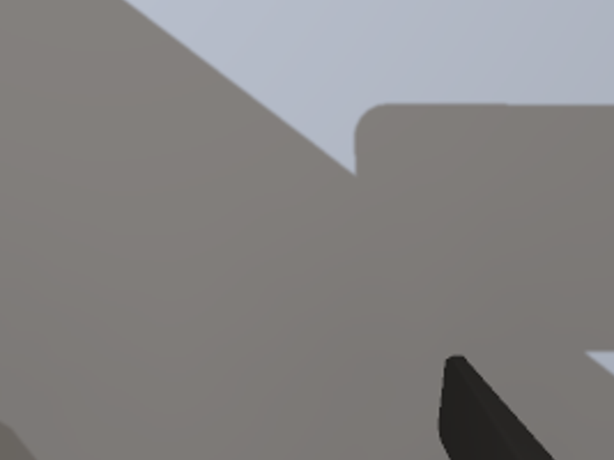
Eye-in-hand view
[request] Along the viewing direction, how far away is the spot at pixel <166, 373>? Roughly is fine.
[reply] Approx. 0.13 m.
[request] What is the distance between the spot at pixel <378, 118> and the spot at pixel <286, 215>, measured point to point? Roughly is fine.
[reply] Approx. 0.02 m.
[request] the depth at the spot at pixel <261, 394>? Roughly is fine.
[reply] Approx. 0.13 m.
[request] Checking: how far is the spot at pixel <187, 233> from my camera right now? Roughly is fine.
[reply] Approx. 0.12 m.
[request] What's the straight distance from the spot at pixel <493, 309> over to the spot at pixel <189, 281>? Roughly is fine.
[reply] Approx. 0.05 m.
